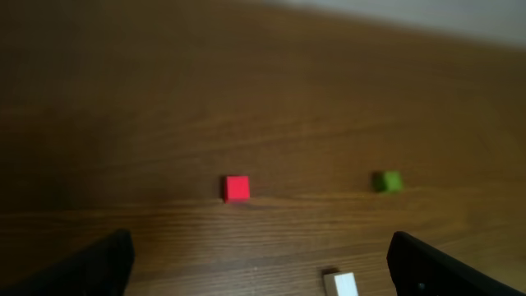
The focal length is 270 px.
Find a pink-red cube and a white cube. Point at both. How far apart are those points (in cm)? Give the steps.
Pink-red cube: pixel (236, 188), depth ≈ 32.0 cm
White cube: pixel (341, 283), depth ≈ 31.2 cm
Offset in the image plane ≈ 16.6 cm
Depth offset = 32.0 - 31.2 = 0.8 cm
Distance = sqrt(offset in the image plane^2 + depth offset^2) = sqrt(16.6^2 + 0.8^2) = 16.6 cm
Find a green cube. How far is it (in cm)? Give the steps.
Location: (387, 181)
Opposite edges: (387, 171), (387, 192)
Size in pixels = 192 - 171 = 21 px
Actual size ≈ 3.1 cm
Distance from the camera = focal length * actual size / size in pixels = 270 * 3.1 / 21 = 39.9 cm
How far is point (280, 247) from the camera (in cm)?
32.6
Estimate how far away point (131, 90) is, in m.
0.358
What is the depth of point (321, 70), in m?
0.475
